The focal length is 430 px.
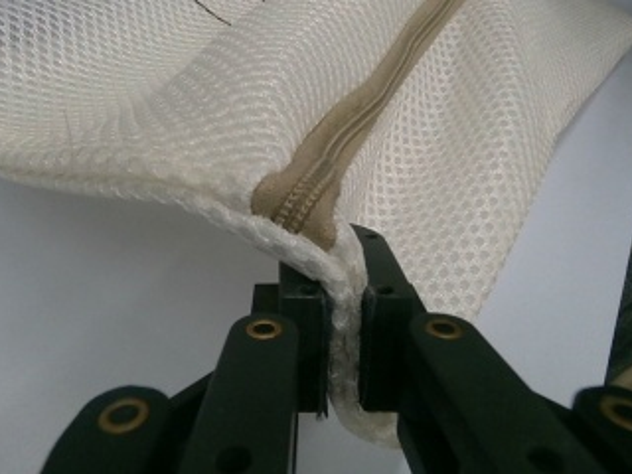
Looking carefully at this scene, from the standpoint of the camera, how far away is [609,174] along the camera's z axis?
215 millimetres

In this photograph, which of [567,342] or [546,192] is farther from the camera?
[546,192]

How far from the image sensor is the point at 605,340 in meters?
0.16

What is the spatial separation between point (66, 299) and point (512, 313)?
150 mm

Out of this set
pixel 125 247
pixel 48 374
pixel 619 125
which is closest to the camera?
pixel 48 374

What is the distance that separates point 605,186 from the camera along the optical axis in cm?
21.0

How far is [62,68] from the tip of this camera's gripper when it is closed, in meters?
0.11

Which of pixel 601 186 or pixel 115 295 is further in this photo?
pixel 601 186

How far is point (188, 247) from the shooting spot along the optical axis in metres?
0.13

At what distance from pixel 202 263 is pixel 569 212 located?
0.16 meters

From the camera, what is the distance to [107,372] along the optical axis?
11.2cm

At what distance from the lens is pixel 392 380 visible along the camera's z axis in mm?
75

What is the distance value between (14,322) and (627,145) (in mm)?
279

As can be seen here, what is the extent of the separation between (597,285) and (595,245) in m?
0.02

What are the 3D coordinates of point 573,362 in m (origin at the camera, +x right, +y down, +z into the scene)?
(0.089, 0.043, 0.154)

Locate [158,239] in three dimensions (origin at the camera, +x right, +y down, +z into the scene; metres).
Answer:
(-0.048, 0.001, 0.128)

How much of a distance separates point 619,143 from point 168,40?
0.23 meters

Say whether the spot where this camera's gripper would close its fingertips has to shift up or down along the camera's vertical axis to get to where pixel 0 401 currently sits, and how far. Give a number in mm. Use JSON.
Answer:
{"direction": "down", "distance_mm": 34}

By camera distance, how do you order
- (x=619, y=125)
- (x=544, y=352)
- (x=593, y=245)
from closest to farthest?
(x=544, y=352) < (x=593, y=245) < (x=619, y=125)

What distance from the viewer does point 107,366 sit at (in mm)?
113

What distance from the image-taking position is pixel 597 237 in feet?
0.62

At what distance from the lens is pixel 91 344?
4.52 inches

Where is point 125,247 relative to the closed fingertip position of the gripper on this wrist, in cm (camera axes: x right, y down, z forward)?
(-6.2, -0.4, 1.8)

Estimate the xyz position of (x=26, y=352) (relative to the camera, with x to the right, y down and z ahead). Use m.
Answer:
(-0.078, 0.031, 0.110)

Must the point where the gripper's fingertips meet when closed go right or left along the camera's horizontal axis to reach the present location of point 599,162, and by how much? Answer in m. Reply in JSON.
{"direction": "right", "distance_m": 0.136}

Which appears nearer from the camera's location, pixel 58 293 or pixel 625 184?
pixel 58 293

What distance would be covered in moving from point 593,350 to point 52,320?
0.586 ft
